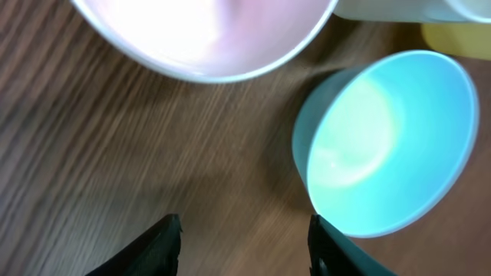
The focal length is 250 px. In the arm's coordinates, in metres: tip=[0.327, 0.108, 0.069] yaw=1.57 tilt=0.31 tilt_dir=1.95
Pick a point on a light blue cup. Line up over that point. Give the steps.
Light blue cup: at (386, 130)
Spot straight below the gripper: (209, 149)
Offset right in the picture ≈ 0.143 m
Offset up in the picture ≈ 0.002 m
Picture right, in the arm's axes = (cos(yaw), sin(yaw)) = (cos(1.57), sin(1.57)) = (0.001, 1.000)
Picture up, in the arm's axes = (-sin(yaw), cos(yaw)) = (-1.000, 0.001)
Move = offset right × picture right + offset up × picture up = 0.143 × (0.001, 1.000) + 0.002 × (-1.000, 0.001) = (-0.002, 0.143) m
Target = tip + move = (0.327, 0.108) + (-0.002, 0.143) = (0.325, 0.251) m
Length of the move = √((-0.002)² + 0.143²) = 0.143 m
Lined up before the move (within 0.02 m)? 0.143 ≥ 0.02, so no
